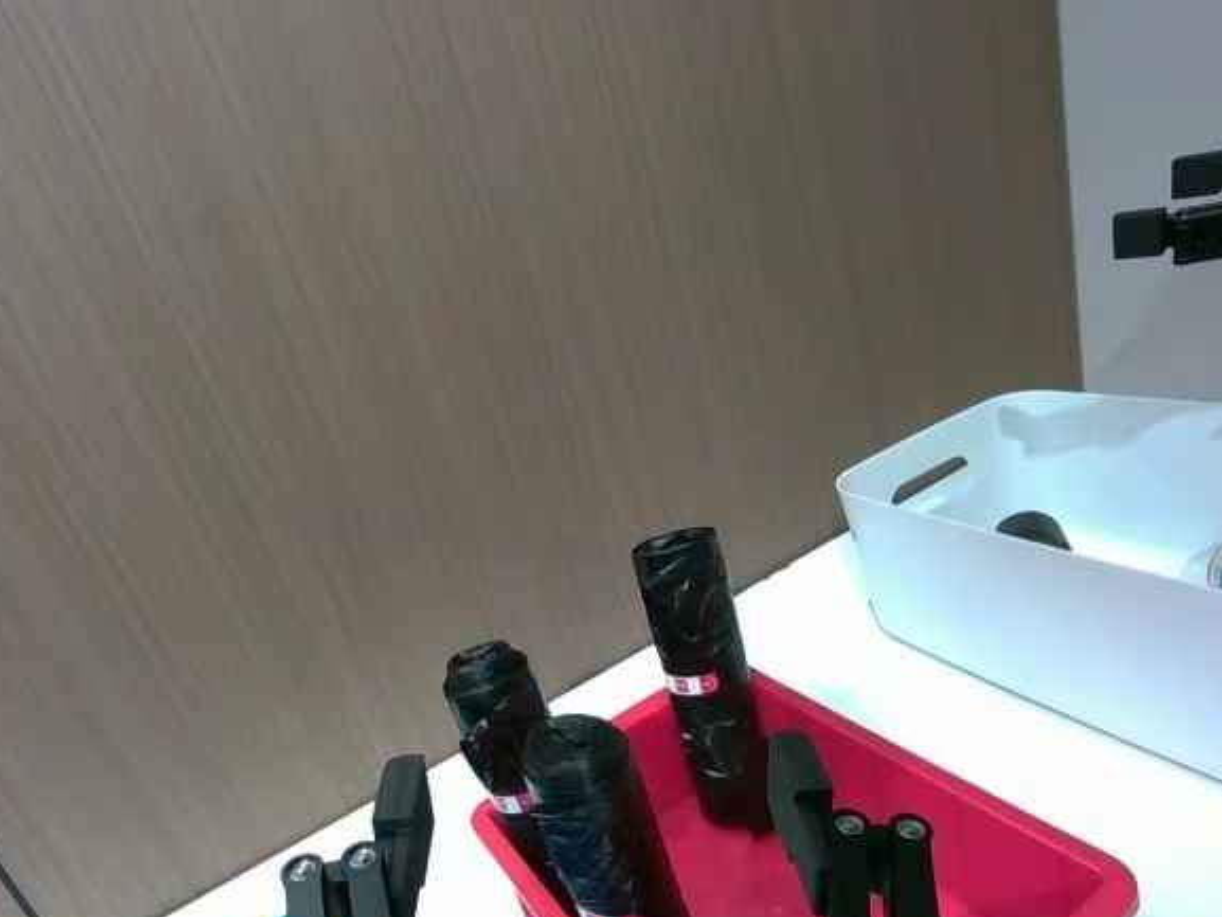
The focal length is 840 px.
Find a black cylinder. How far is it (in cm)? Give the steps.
Position in the image: (591, 805)
Opposite edges: (551, 853), (653, 818)
Span in pixels = √((653 − 551)² + (853 − 818)²) = 108 px
True span ≈ 4.0 cm
Depth = focal length × true span ÷ span in pixels = 840 × 4.0 ÷ 108 = 31.1 cm
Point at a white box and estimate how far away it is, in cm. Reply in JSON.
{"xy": [1115, 634], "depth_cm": 40.4}
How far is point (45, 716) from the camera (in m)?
0.483
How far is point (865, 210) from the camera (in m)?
0.687
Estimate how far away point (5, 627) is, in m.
0.465
